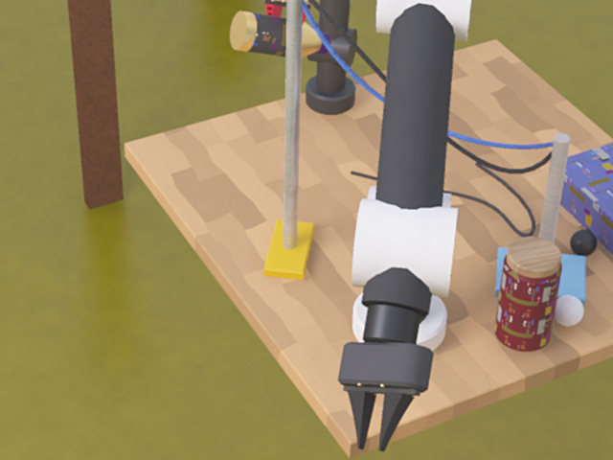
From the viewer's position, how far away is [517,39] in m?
4.264

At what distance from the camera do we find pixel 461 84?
2.634 metres

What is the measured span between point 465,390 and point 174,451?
1109 millimetres

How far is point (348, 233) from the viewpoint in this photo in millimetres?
2313

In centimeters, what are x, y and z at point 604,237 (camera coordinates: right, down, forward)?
(44.2, 1.1, 229.2)

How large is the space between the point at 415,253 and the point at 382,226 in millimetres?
46

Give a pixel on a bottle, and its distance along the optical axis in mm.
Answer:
(270,35), 2135 mm

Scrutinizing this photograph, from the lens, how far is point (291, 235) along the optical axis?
2.239 meters

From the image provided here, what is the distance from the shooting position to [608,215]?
2268mm

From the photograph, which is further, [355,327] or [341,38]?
[341,38]

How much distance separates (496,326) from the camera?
2.125m

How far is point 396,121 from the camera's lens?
5.699 ft

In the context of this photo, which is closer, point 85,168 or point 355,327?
point 355,327

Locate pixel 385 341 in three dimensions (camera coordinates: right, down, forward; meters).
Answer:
(0.085, 0.120, 1.669)

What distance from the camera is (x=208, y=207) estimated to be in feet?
7.723

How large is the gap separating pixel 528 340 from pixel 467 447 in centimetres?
100.7

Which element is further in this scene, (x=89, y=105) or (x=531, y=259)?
(x=89, y=105)

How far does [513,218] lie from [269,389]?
979mm
